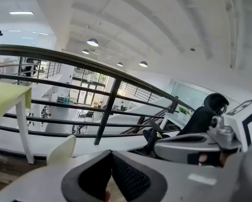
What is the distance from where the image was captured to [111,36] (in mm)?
4779

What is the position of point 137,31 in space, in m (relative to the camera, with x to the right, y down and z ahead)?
(0.758, -3.648, 4.029)

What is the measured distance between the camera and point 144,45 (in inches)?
201.85

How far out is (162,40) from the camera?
13.961ft

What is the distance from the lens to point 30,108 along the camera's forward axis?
1.275 feet

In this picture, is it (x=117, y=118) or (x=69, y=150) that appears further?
(x=117, y=118)

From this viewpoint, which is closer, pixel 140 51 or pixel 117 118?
pixel 117 118

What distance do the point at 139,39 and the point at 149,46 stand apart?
2.824 feet

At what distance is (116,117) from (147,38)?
4.640 m

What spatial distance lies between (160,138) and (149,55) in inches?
252.02

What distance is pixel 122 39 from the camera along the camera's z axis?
4.915 meters

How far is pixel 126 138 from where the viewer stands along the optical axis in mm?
1407

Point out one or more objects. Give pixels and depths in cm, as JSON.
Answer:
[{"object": "raised lid", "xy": [62, 150], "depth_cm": 29.6}]

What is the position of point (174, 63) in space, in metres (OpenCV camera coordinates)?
(2.961, -2.259, 4.939)

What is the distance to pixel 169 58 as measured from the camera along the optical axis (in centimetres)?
512.9

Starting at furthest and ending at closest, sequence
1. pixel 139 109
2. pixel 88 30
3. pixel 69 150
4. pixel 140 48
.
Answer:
pixel 140 48 > pixel 88 30 > pixel 139 109 > pixel 69 150

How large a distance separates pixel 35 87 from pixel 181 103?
4.162 m

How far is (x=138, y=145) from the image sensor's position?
4.433 ft
